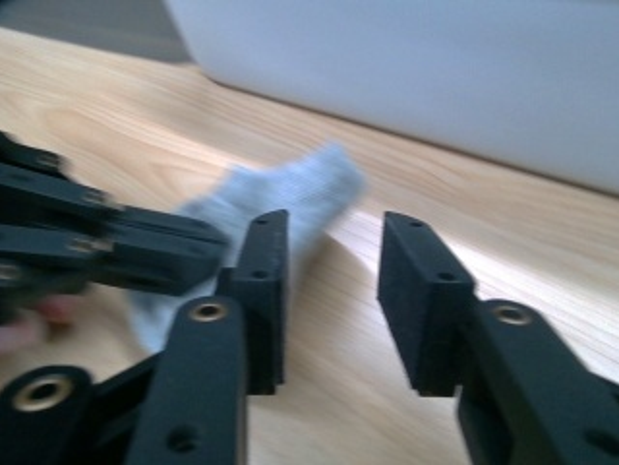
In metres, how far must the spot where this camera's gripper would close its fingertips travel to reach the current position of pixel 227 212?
0.06

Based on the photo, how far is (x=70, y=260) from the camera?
0.412 feet

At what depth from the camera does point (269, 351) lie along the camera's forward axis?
0.245ft

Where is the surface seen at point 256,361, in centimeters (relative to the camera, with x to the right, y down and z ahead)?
(-1.0, 2.3, 7.5)

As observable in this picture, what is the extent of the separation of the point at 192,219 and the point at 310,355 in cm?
6.5

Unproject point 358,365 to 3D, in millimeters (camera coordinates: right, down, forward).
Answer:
(17, 45, 143)

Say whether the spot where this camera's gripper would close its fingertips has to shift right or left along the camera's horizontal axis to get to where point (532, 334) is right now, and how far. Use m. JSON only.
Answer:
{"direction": "right", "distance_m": 0.028}

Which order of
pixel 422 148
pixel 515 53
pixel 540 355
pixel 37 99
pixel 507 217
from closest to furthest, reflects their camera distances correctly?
pixel 540 355 → pixel 515 53 → pixel 507 217 → pixel 422 148 → pixel 37 99

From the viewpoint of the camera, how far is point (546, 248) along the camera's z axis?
6.12 inches

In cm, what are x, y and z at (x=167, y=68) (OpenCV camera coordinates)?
(-9.7, -11.1, 28.3)

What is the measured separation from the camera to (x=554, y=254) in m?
0.15

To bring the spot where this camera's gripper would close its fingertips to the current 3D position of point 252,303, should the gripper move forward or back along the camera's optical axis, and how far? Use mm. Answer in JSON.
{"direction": "back", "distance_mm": 41}

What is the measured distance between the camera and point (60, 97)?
28.7 centimetres

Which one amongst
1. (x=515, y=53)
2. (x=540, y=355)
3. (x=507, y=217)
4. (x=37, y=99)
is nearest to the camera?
(x=540, y=355)

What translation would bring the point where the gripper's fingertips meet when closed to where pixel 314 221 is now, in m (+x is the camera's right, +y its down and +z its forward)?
(-0.005, -0.010, 0.028)

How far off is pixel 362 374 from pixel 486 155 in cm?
10.7

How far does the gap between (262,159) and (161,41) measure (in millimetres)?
162

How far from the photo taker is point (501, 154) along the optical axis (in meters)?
0.17

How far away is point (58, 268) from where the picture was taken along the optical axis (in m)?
0.13

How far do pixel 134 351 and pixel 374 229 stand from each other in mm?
106

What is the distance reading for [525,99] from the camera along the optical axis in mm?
150

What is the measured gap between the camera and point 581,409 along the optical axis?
50 mm

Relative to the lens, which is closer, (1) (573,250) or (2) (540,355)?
(2) (540,355)

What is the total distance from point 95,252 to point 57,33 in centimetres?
31.3

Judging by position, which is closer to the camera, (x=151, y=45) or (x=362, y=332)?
(x=362, y=332)

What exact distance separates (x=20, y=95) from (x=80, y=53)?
0.182 feet

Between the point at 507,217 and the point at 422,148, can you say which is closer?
the point at 507,217
